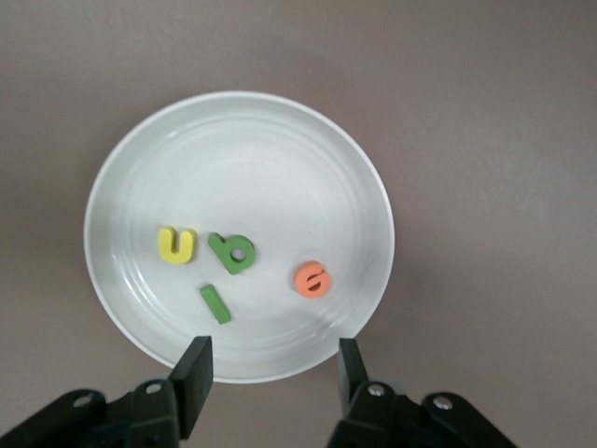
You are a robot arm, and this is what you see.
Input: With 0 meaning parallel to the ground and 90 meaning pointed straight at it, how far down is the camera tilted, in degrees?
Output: 75°.
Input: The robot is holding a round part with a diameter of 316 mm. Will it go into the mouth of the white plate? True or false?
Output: False.
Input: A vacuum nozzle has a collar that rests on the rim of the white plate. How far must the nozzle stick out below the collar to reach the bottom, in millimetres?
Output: 20 mm.
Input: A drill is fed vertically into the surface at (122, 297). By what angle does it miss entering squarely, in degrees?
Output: 38°.
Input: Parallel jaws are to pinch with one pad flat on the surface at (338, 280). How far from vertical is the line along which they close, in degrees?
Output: 20°.
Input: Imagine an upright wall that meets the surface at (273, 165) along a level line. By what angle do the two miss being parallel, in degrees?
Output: 84°.
